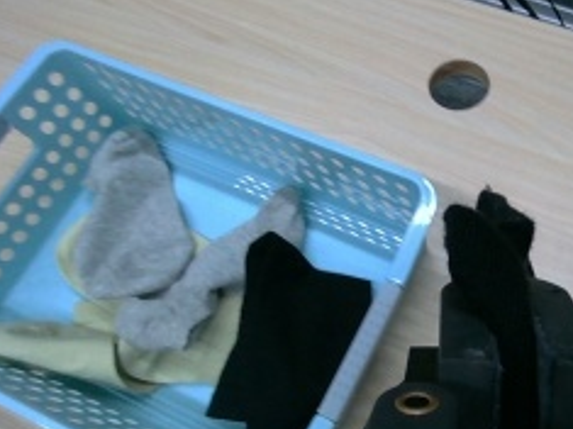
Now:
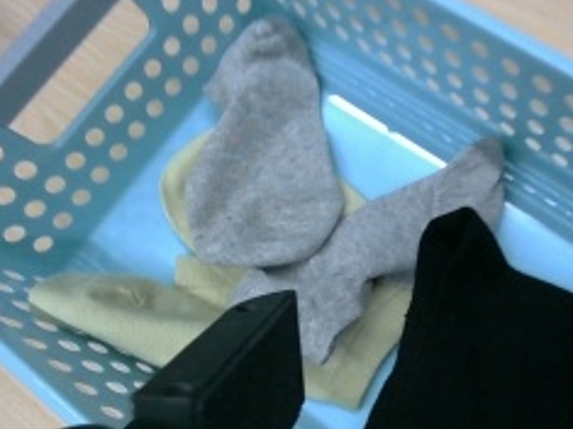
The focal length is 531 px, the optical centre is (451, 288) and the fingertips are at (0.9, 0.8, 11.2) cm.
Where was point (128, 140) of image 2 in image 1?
[26, 227]
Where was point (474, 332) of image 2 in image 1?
[285, 311]
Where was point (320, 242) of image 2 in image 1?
[177, 273]
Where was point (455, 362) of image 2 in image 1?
[273, 331]
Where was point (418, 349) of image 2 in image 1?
[248, 328]
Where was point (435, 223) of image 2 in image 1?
[253, 246]
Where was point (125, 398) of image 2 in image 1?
[42, 393]
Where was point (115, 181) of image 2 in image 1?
[19, 258]
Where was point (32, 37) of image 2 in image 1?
out of view
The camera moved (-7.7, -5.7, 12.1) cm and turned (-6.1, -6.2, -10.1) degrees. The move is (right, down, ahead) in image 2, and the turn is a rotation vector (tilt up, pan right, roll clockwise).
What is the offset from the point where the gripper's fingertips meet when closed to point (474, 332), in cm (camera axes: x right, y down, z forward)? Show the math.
Same point in image 1: (285, 311)
Lens distortion: small
Corrected for the turn = (285, 311) rotated by (6.1, 6.2, 10.1) degrees = (349, 231)
Shift in x = 349 - 474 = -125 px
Pixels from centre = 349 - 451 = -102 px
Depth = (focal length * move right - pixels from centre * move ahead) / shift = (531 * (-7.7) - (-102) * 12.1) / (-125) = (-4088.7 - (-1234.2)) / (-125) = -2854.5 / (-125) = 22.8 cm
Right of the camera = (x - centre x) * depth / focal length = (474 - 451) * 22.8 / 531 = 1.0 cm
Down from the camera = (y - centre y) * depth / focal length = (332 - 288) * 22.8 / 531 = 1.9 cm
Offset = (right, down, depth) - fingertips = (1.0, 1.9, 22.8) - (0.9, 0.8, 11.2) = (0.1, 1.1, 11.6) cm
Is that point where the fingertips would close? no
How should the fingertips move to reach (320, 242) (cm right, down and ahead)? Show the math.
Same point in image 1: (177, 273)
Lens distortion: small
Corrected for the turn = (177, 273) rotated by (6.1, 6.2, 10.1) degrees = (254, 177)
Shift in x = 254 - 320 = -66 px
Pixels from centre = 254 - 451 = -197 px
Depth = (focal length * move right - pixels from centre * move ahead) / shift = (531 * (-7.7) - (-197) * 12.1) / (-66) = (-4088.7 - (-2383.7)) / (-66) = -1705 / (-66) = 25.8 cm
Right of the camera = (x - centre x) * depth / focal length = (320 - 451) * 25.8 / 531 = -6.4 cm
Down from the camera = (y - centre y) * depth / focal length = (242 - 288) * 25.8 / 531 = -2.2 cm
Offset = (right, down, depth) - fingertips = (-6.4, -2.2, 25.8) - (0.9, 0.8, 11.2) = (-7.3, -3.0, 14.6) cm
Is that point where the fingertips would close? no
